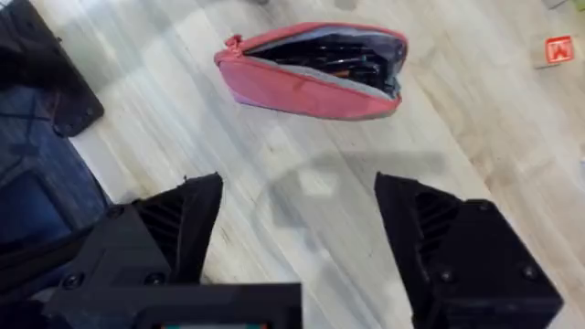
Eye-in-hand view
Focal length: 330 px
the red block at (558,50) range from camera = 0.397 metres
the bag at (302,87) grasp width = 0.106 metres
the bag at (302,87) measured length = 0.219 metres
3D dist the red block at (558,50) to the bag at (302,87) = 0.310 metres
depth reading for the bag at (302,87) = 0.381 metres
